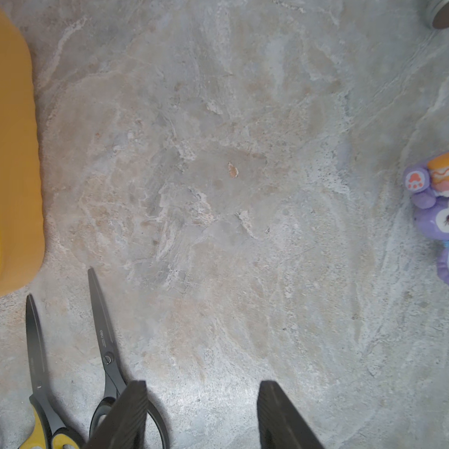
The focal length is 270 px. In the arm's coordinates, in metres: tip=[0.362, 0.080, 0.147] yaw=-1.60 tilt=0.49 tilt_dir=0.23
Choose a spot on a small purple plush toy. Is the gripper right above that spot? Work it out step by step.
Small purple plush toy: pixel (445, 218)
Where the gripper would land: (223, 305)
Offset right in the image ≈ 0.154 m
Offset up in the image ≈ 0.069 m
Image right, in the arm's axes = (cos(yaw), sin(yaw)) = (cos(-1.60), sin(-1.60)) = (-0.029, -1.000)
Image up, in the arm's axes = (-sin(yaw), cos(yaw)) = (1.000, -0.029)
Move = offset right · image right + offset up · image up = 0.154 · (-0.029, -1.000) + 0.069 · (1.000, -0.029) = (0.065, -0.156) m
New position = tip + move = (0.362, 0.080) + (0.065, -0.156) = (0.427, -0.076) m
Distance to move = √(0.065² + (-0.156)²) = 0.169 m
Lined up (within 0.02 m)? 0.169 ≥ 0.02, so no
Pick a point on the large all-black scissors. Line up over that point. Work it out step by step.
Large all-black scissors: pixel (106, 338)
Where the gripper would land: (223, 305)
Offset right in the image ≈ -0.104 m
Offset up in the image ≈ -0.030 m
Image right, in the arm's axes = (cos(yaw), sin(yaw)) = (cos(-1.60), sin(-1.60)) = (-0.029, -1.000)
Image up, in the arm's axes = (-sin(yaw), cos(yaw)) = (1.000, -0.029)
Move = offset right · image right + offset up · image up = -0.104 · (-0.029, -1.000) + (-0.030) · (1.000, -0.029) = (-0.027, 0.105) m
New position = tip + move = (0.362, 0.080) + (-0.027, 0.105) = (0.335, 0.185) m
Distance to move = √((-0.027)² + 0.105²) = 0.108 m
Lined up before the move (within 0.02 m)? 0.108 ≥ 0.02, so no
